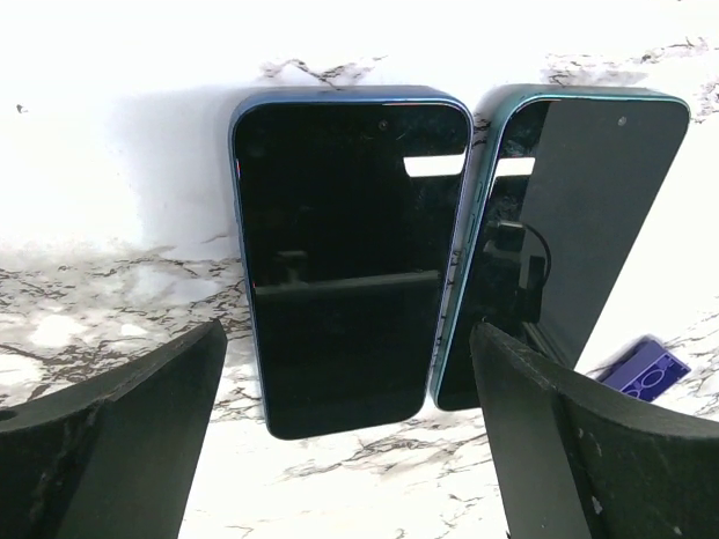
Q1. Tell me how far it is between point column 169, row 292 and the purple brick at column 642, row 371.
a: 8.7 inches
b: 17.9 inches
c: 4.3 inches
A1. a

Q2. what's the real distance the blue-edged phone at column 346, row 258 to point column 283, row 153
a: 1.6 inches
b: 2.5 inches
A2. a

Q3. Find the depth of the purple brick at column 642, row 371.
a: 3.8 inches
b: 8.8 inches
c: 5.8 inches
A3. b

Q4. Is distance camera to the blue-edged phone at column 346, row 258 smaller than 4 inches?
a: Yes
b: No
A4. b

Q5. In terms of distance from the camera, by what margin does point column 416, row 259 exceed point column 440, row 74?
A5. 0.9 inches

Q6. camera to the teal-edged phone at column 549, row 223 distance pls
a: 6.4 inches
b: 4.0 inches
A6. a

Q7. Compute the norm of the vector from point column 416, row 259 to the teal-edged phone at column 549, row 223.
a: 5.1 inches
b: 3.2 inches
c: 2.0 inches
d: 1.3 inches
A7. c

Q8. Say which is more distant from the camera: point column 169, row 292 or point column 387, row 153.
a: point column 169, row 292
b: point column 387, row 153
A8. a

